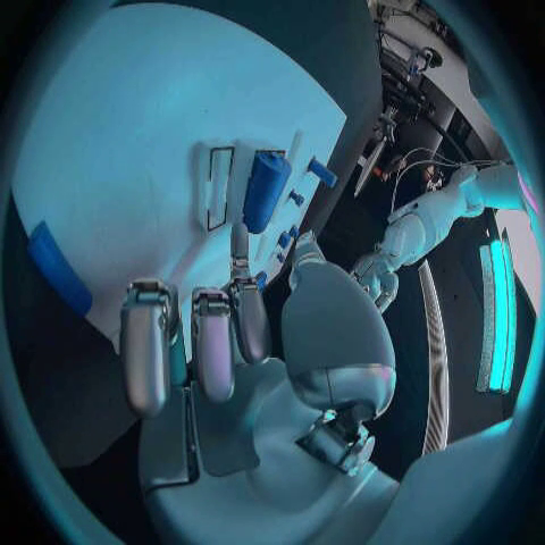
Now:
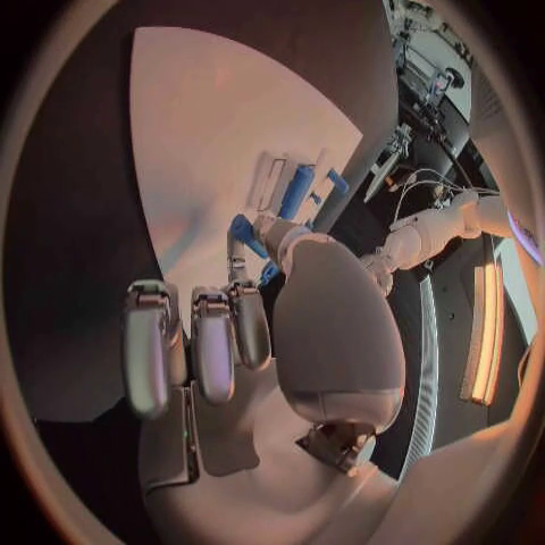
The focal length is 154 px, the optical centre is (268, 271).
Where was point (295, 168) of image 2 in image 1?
[252, 159]
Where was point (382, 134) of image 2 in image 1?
[367, 117]
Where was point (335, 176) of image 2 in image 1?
[320, 168]
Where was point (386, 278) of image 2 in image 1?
[390, 279]
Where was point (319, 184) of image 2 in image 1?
[299, 180]
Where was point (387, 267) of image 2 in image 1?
[390, 266]
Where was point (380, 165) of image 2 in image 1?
[367, 156]
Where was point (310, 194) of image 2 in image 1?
[289, 195]
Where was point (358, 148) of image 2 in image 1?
[343, 132]
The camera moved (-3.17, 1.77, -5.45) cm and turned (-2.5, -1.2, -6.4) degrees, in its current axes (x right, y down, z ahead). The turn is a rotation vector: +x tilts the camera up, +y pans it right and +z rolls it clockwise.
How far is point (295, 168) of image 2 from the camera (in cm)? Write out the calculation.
Same point in image 1: (252, 159)
Lens distortion: too large to triangulate
Depth by eye ~ 15.6 cm
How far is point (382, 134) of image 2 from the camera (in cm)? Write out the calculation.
Same point in image 1: (367, 117)
Lens distortion: too large to triangulate
Depth by eye ~ 34.6 cm
